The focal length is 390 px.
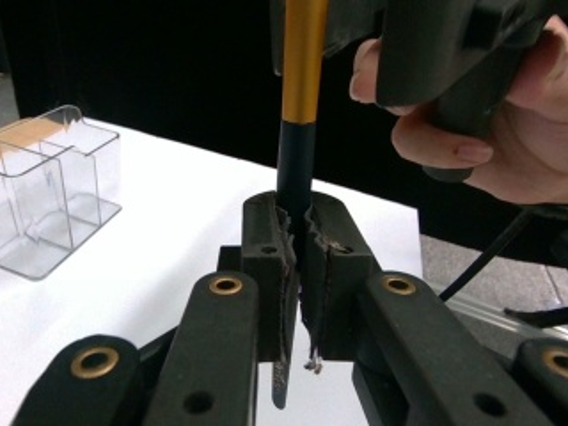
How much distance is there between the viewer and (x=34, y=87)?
4.317 ft

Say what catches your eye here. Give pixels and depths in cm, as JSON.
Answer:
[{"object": "brush", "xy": [302, 80], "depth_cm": 8.3}]

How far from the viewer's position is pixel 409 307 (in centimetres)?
6.7

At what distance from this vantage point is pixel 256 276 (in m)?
0.077

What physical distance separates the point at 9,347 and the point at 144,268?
0.386ft

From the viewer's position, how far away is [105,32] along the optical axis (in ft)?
3.777

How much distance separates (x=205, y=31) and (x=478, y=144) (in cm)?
104.7

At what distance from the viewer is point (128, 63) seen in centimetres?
118.2

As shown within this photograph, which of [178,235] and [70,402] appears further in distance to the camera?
[178,235]

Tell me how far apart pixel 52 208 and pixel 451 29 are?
0.317 meters

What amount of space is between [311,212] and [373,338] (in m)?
0.035

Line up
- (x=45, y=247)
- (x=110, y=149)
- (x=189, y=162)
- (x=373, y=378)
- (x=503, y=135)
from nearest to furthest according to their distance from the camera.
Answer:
(x=373, y=378) → (x=503, y=135) → (x=45, y=247) → (x=110, y=149) → (x=189, y=162)

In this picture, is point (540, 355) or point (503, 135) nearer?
point (540, 355)

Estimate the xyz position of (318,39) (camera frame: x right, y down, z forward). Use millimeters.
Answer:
(7, -36, 80)

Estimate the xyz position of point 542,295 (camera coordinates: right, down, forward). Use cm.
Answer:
(98.1, 31.6, 154.3)

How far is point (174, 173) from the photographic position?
48.4 cm

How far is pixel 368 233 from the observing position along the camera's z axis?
45.9 cm

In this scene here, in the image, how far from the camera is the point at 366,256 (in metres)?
0.077
